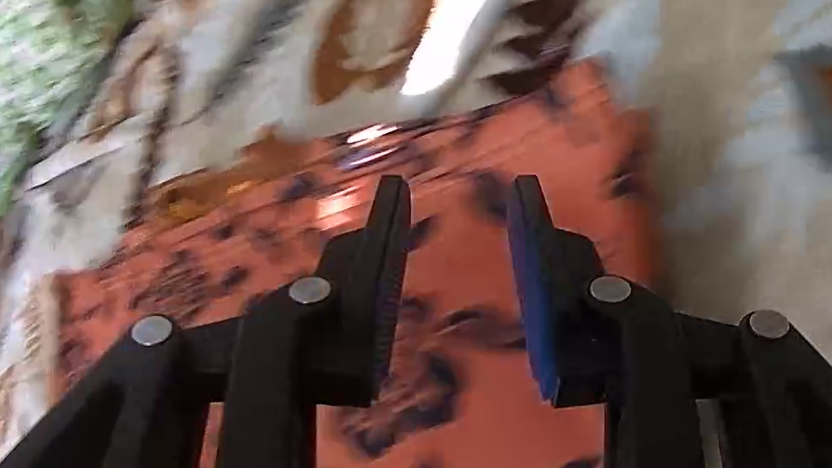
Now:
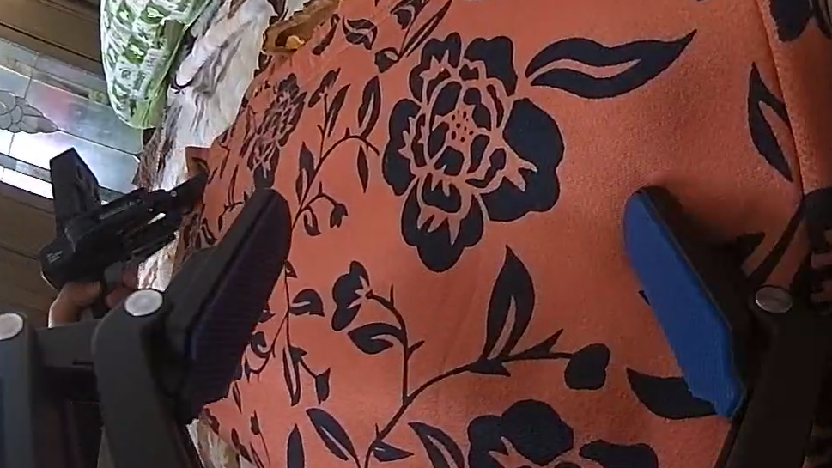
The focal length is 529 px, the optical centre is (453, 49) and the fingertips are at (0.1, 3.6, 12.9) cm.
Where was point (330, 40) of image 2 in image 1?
[231, 234]
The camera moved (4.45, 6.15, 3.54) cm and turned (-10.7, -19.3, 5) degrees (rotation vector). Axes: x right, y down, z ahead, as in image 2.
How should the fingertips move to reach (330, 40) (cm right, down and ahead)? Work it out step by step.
Same point in image 1: (231, 234)
Lens distortion: too large to triangulate
Depth by eye ≈ 27.4 cm
Right of the camera = (x - centre x) · depth / focal length = (330 - 453) · 27.4 / 529 = -6.4 cm
Down from the camera = (y - centre y) · depth / focal length = (40 - 49) · 27.4 / 529 = -0.5 cm
Offset = (right, down, depth) - fingertips = (-6.4, -0.5, 27.4) - (0.1, 3.6, 12.9) = (-6.5, -4.1, 14.5) cm
Between the fingers? no
